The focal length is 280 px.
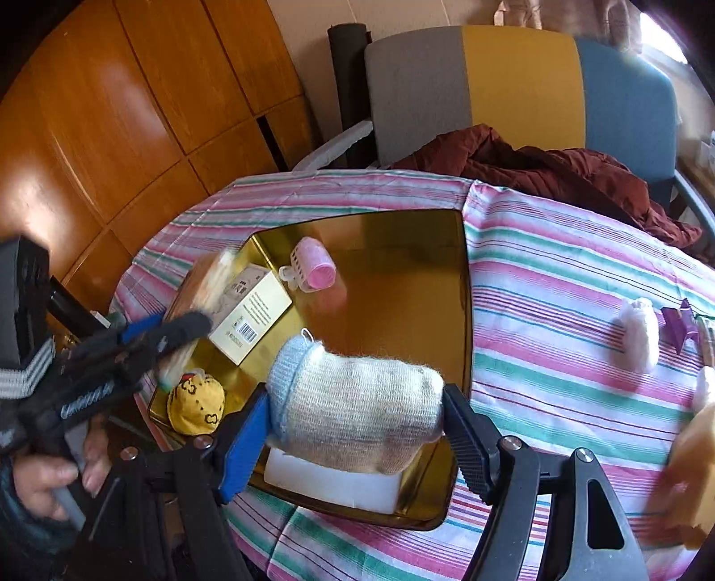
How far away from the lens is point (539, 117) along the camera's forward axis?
52.8 centimetres

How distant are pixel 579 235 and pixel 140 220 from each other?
1.14 metres

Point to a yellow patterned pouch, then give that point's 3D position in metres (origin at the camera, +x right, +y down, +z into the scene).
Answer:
(196, 402), at (-0.142, 0.080, 0.206)

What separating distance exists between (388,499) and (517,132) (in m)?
0.95

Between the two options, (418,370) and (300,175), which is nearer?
(418,370)

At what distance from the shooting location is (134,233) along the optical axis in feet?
2.25

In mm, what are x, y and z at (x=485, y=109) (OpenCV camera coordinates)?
(407, -636, 614)

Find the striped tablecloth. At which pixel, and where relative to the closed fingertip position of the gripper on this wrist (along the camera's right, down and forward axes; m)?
[558, 313], offset (0.195, -0.036, 0.085)

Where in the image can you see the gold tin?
[464,286]

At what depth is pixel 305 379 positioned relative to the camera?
101 millimetres

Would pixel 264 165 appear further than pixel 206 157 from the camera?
Yes

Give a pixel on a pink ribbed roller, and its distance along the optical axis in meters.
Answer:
(312,270), 0.297 meters

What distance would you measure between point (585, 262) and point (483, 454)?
1.010 ft

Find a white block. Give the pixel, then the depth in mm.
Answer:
(330, 484), 154 mm

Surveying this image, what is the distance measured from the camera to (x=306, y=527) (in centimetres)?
16.0

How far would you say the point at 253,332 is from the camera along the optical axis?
281mm

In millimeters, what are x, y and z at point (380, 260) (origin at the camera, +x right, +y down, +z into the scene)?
(29, -61, 317)

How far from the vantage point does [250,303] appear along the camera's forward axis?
0.27 meters

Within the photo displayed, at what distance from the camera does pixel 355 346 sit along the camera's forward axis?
257 millimetres

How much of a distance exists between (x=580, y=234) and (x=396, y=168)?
16.13 inches

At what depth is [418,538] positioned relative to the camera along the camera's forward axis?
138mm

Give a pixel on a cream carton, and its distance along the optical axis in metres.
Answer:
[250,313], 0.272 metres

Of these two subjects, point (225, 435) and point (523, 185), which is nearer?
point (225, 435)
